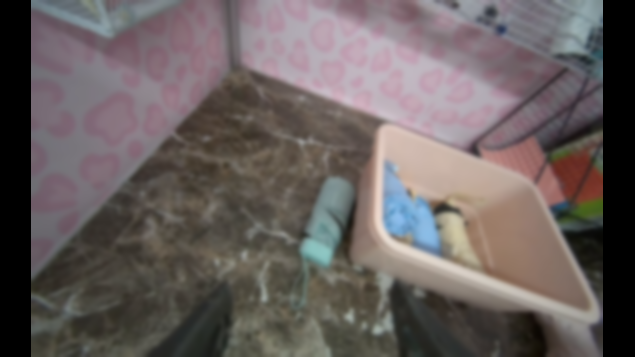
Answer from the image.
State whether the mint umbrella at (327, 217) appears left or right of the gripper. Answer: right
